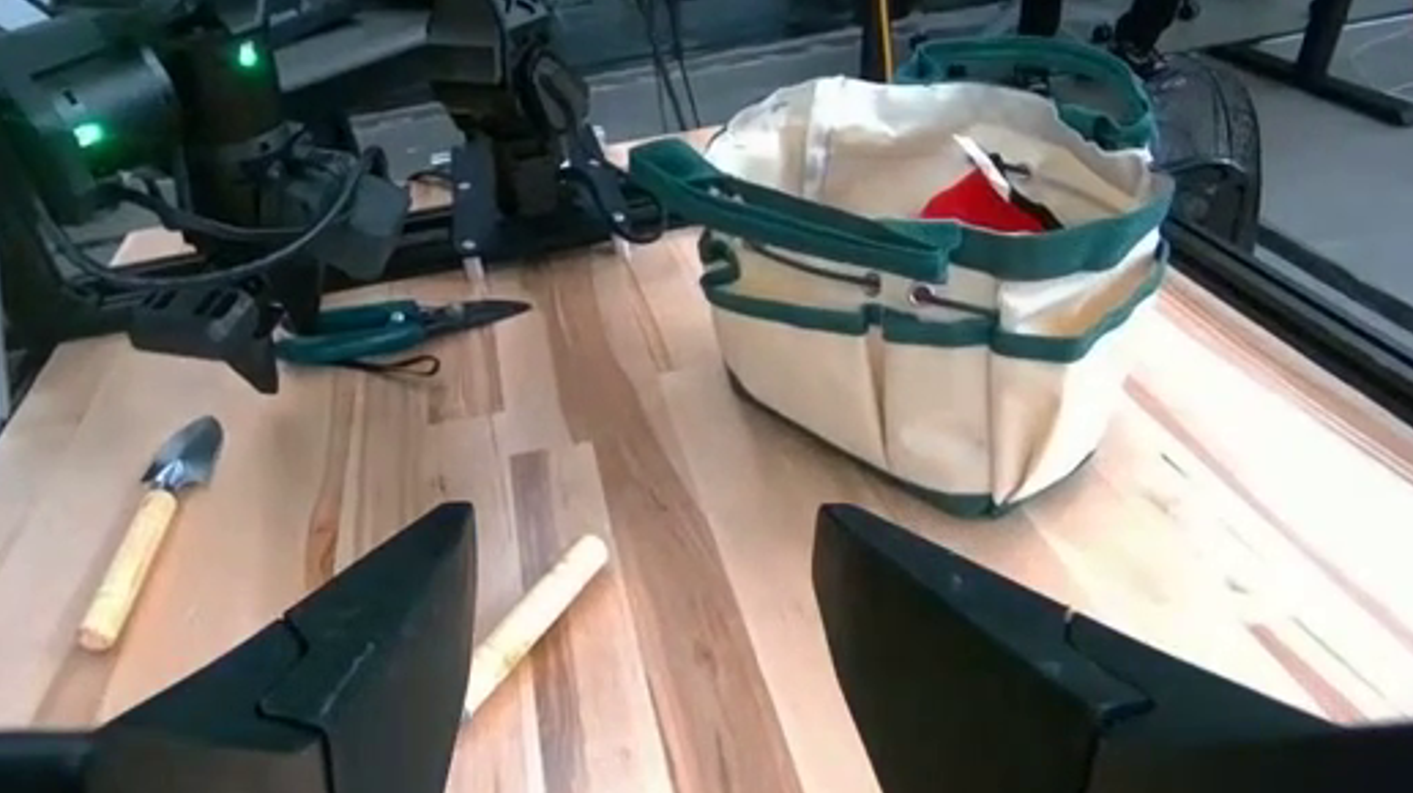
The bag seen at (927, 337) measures 201 mm across.
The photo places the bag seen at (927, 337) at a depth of 339 mm.
